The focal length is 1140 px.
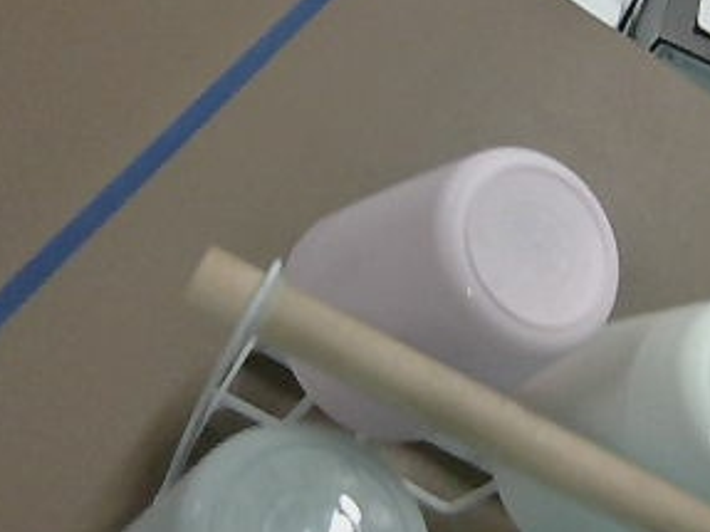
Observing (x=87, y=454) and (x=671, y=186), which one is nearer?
(x=87, y=454)

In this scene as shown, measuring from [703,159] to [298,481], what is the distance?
1.111ft

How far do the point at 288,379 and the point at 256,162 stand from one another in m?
0.09

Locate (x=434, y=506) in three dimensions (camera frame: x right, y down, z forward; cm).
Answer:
(2.8, 8.5, 41.4)

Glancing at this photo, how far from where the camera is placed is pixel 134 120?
1.522ft

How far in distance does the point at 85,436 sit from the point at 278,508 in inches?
6.91

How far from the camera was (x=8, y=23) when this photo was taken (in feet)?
1.54

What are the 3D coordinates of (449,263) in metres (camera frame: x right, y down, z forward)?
(0.023, -0.001, 0.281)

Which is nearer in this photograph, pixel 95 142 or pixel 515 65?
pixel 95 142

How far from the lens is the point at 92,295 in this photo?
42.8 centimetres

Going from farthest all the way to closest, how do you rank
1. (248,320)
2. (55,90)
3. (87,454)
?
1. (55,90)
2. (87,454)
3. (248,320)

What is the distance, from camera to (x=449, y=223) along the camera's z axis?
11.19 inches

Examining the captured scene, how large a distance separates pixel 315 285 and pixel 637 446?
10.0 cm

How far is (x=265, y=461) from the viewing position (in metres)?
0.25

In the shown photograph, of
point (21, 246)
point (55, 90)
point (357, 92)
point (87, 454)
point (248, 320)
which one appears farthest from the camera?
point (357, 92)

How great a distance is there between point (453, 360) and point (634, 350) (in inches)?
2.06

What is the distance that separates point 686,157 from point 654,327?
24.1 centimetres

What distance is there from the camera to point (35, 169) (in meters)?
0.45

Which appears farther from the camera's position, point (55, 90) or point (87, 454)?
point (55, 90)

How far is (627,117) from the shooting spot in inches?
20.70

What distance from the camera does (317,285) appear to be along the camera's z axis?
0.33 metres

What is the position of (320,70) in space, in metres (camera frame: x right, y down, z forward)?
(-0.015, -0.085, 0.496)

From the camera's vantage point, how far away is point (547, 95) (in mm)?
520
